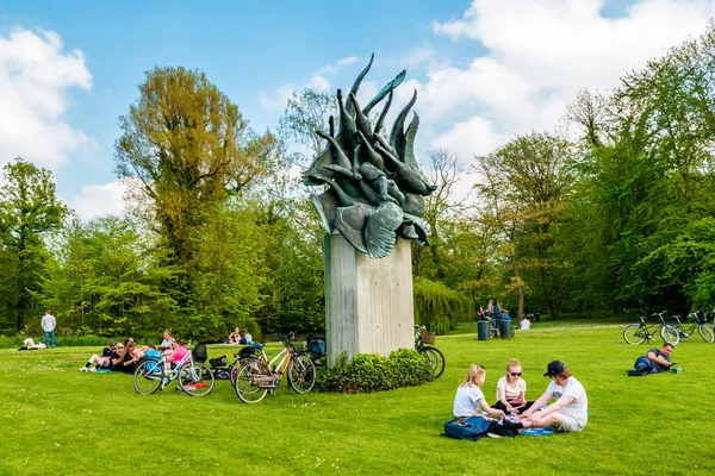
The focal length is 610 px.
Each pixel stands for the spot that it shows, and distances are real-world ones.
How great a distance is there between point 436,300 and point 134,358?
21462 millimetres

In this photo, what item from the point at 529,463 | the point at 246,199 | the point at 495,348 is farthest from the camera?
the point at 246,199

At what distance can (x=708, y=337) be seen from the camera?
21.2 m

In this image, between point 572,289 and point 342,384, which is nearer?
point 342,384

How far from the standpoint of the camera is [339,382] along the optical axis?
12.5 m

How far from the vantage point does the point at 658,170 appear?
36.2 meters

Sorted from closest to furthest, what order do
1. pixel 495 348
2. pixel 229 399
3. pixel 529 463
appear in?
1. pixel 529 463
2. pixel 229 399
3. pixel 495 348

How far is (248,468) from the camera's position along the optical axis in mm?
6934

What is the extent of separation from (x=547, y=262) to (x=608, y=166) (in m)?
8.14

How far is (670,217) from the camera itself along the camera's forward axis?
33688 millimetres

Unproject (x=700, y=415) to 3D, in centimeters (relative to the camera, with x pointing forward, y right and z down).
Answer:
(929, 521, 271)

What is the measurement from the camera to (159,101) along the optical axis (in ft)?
127

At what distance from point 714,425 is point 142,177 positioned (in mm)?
36251

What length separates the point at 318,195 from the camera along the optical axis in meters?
13.5

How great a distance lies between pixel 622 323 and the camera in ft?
118

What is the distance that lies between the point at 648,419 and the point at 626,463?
2.61 metres

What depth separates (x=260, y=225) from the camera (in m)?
41.9

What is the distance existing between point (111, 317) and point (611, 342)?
2498 cm

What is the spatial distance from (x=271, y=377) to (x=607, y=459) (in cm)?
678

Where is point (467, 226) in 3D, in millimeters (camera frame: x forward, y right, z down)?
(43688, 7888, -810)

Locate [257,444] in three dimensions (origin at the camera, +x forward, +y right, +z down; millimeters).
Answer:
(8055, -1313, 2728)

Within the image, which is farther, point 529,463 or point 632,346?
point 632,346

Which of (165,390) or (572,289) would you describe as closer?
(165,390)
